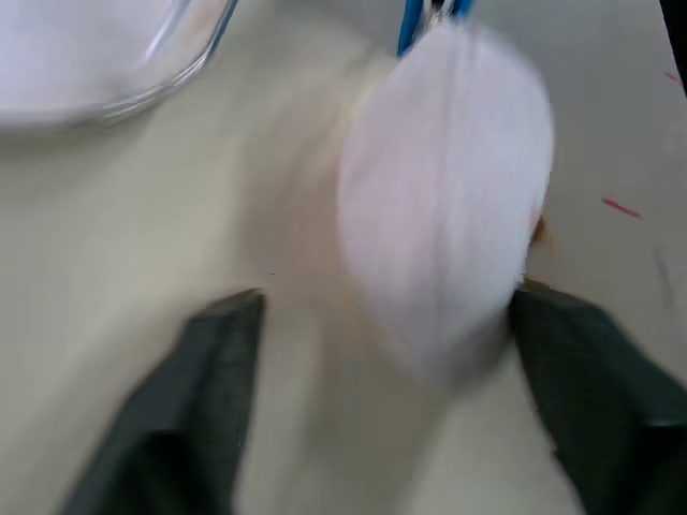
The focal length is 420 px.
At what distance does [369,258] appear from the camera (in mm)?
83

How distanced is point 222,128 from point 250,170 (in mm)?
19

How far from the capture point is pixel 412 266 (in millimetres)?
77

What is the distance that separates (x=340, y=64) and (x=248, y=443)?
13.7 centimetres

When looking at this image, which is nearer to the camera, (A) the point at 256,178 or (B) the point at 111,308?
(B) the point at 111,308

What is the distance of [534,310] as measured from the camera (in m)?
0.084

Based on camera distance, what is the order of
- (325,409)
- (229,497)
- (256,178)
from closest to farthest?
(229,497) < (325,409) < (256,178)

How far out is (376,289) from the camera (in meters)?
0.081

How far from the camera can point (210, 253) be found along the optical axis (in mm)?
116

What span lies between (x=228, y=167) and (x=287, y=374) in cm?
6.6

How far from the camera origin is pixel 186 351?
6.9cm

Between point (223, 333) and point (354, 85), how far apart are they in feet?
0.391

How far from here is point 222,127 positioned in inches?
5.42

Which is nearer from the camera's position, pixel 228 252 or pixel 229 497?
pixel 229 497

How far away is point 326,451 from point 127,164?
0.096 meters

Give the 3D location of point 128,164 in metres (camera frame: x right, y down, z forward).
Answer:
(-0.062, -0.027, 0.123)

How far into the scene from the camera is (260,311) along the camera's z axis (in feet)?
0.336

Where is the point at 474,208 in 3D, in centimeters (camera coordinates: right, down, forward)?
(2.4, -0.9, 7.6)

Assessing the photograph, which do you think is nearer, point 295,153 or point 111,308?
point 111,308

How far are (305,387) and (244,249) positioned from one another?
0.041m

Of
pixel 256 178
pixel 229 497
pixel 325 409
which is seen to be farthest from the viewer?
pixel 256 178

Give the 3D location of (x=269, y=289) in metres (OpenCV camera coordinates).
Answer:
(-0.019, 0.009, 0.113)

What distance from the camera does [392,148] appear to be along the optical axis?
8.3cm
